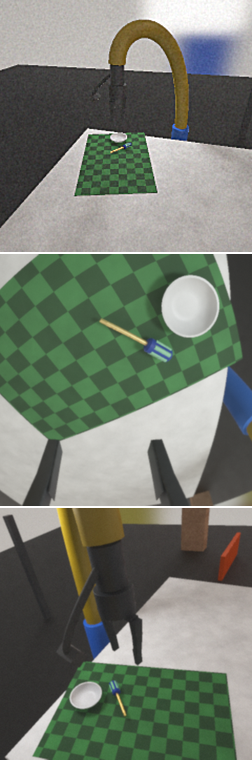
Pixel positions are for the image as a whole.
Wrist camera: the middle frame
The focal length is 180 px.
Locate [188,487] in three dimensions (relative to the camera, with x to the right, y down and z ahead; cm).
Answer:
(25.0, 41.1, 60.3)

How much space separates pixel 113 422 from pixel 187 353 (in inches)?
7.73

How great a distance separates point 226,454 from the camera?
1953 millimetres

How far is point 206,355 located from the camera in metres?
0.297

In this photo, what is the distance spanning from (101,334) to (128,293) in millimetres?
71

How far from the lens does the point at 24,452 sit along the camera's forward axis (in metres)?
0.418

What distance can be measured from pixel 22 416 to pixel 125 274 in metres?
0.332

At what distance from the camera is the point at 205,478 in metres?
2.273

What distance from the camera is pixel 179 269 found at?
0.219 meters

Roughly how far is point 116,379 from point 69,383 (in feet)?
0.267

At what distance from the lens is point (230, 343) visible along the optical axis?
28.6cm

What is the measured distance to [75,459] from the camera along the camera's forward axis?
17.18 inches

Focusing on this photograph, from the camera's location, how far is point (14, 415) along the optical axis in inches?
13.45

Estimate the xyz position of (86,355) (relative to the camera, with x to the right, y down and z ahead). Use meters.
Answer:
(-0.061, -0.039, 0.280)

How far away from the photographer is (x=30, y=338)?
25.5 centimetres

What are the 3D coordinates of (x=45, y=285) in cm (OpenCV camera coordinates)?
(-10.9, -13.2, 21.5)
